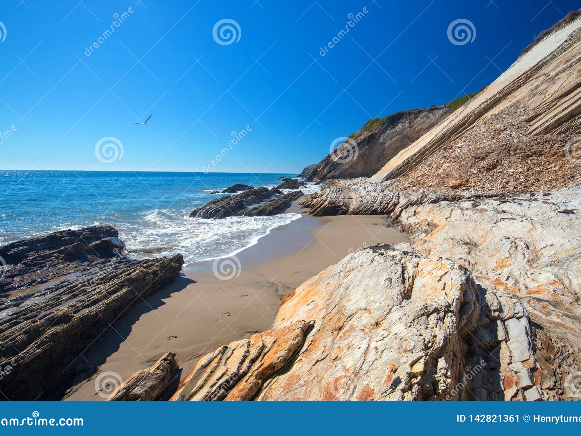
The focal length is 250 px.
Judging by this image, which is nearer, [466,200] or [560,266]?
[560,266]

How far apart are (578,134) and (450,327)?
59.8ft

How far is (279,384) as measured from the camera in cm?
347

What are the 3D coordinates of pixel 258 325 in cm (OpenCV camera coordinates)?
(-84, 277, 644)

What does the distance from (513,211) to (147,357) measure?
39.5 ft

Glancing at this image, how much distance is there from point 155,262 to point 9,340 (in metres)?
4.06

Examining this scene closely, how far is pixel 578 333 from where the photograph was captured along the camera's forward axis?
12.8 feet

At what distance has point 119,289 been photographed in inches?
282

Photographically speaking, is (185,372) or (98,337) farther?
(98,337)

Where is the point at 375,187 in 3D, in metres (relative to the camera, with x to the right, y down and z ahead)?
(6.74, -2.44, 19.92)

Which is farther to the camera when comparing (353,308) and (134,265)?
(134,265)

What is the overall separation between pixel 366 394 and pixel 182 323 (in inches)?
212

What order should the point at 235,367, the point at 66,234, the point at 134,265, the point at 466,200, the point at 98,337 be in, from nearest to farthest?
the point at 235,367 < the point at 98,337 < the point at 134,265 < the point at 66,234 < the point at 466,200

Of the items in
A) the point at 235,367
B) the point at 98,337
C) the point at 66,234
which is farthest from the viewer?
the point at 66,234

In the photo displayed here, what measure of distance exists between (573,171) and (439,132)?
1040cm

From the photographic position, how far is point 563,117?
1461cm

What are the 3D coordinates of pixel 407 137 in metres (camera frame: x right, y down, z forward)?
(17.87, -12.27, 38.45)

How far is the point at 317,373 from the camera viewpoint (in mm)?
3315

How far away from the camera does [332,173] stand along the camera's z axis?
48.8m

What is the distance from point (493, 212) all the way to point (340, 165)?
128ft

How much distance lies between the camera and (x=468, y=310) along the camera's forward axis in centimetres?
381

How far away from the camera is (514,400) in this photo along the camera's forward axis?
3.07 m

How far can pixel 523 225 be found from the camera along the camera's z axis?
23.7 feet
